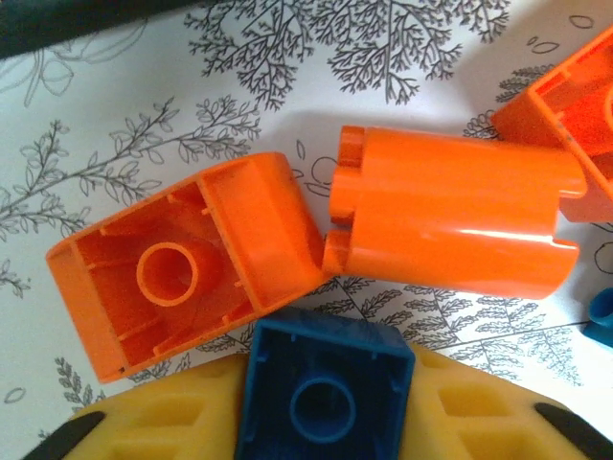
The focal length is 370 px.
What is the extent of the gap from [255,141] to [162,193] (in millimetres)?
30

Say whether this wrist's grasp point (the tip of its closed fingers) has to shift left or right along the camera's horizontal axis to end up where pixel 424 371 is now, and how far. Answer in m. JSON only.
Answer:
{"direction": "right", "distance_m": 0.022}

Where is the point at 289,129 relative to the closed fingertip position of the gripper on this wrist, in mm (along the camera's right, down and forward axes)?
(-7, -60, 3)

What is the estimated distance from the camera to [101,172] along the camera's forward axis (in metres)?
0.101

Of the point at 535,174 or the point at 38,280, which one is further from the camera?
the point at 38,280

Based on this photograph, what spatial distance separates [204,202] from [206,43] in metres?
0.046

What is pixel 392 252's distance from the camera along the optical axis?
0.068m

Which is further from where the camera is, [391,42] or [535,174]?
[391,42]

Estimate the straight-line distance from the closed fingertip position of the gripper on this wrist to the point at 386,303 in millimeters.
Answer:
24

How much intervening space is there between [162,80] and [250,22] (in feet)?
0.092

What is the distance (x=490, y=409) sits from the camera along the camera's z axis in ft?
0.225

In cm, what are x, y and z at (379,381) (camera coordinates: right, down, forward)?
(1.5, 3.3, 8.1)

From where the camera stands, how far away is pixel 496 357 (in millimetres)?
92

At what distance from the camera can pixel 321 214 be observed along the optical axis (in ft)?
0.314

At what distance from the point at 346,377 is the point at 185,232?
5.1 centimetres

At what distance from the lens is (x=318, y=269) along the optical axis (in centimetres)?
8.0

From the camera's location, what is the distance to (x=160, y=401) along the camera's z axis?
7.1cm

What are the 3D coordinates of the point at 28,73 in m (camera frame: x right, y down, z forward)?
(-0.078, -0.044, 0.102)

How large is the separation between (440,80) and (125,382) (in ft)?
0.377

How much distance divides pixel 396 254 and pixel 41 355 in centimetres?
10.1

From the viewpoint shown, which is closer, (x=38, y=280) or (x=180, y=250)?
(x=180, y=250)

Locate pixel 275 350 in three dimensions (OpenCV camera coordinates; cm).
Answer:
(-0.8, 2.7, 8.4)

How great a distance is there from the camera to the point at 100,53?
101 millimetres

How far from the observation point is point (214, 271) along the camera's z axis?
8.4 centimetres
